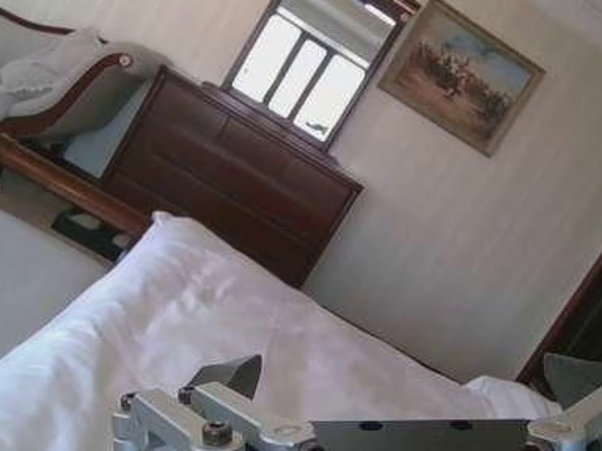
1. Compared with pixel 285,349, is pixel 52,126 farther from the camera?
Yes.
2. Please report the distance between the lens and pixel 503,344. A rough figure will do. Reply in plain English.
It's 377 centimeters away.
3. If I'm looking through this camera, how far away is pixel 289,201? A rough figure will do. Reply in plain English.
About 319 centimeters from the camera.
4. How far apart, point to point, are pixel 503,344 and pixel 285,349? A rough figure will do. Reply in plain English.
Straight line: 285 centimeters.
5. Give me the depth of pixel 239,95. A rough figure will do. Reply in plain English.
Around 349 centimeters.
